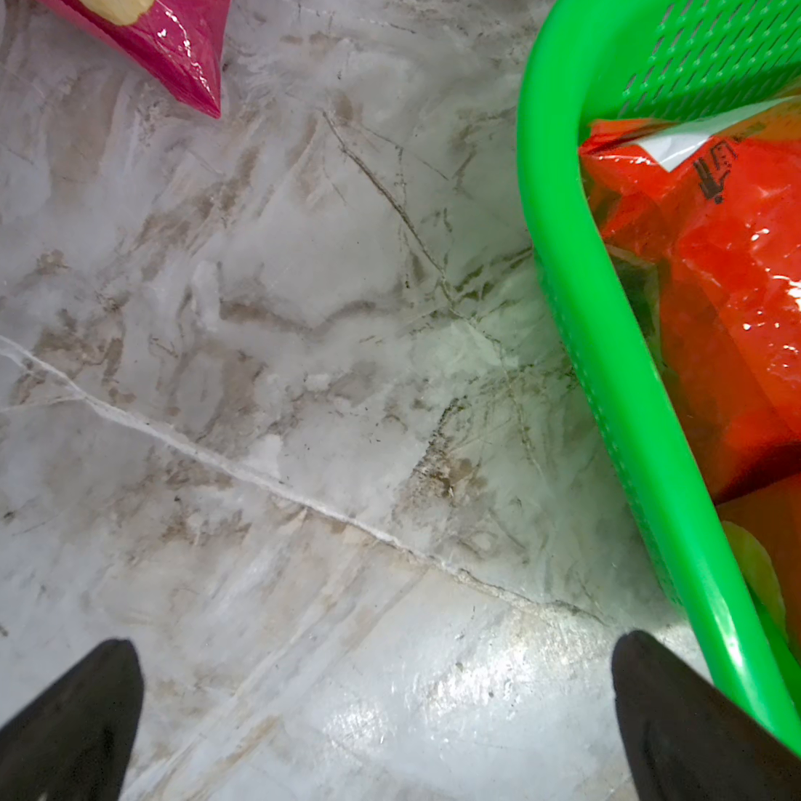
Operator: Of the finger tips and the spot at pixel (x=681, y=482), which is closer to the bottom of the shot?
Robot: the finger tips
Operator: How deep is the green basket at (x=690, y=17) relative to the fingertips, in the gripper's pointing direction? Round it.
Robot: 12 centimetres
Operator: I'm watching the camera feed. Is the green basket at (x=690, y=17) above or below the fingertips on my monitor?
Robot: above
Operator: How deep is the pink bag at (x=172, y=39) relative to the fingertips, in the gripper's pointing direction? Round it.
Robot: 16 centimetres
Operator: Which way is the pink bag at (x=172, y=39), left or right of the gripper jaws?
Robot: left
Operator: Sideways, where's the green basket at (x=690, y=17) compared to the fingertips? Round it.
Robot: right by 10 centimetres
